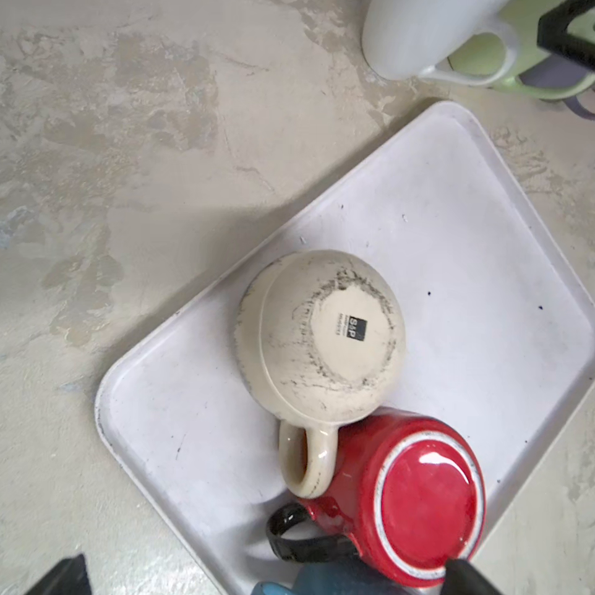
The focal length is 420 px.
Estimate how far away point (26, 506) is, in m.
0.242
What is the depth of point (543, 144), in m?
0.406
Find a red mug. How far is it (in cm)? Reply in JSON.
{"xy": [398, 511], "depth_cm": 21.8}
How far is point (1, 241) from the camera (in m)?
0.256
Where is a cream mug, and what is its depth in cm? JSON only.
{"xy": [319, 323], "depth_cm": 21.1}
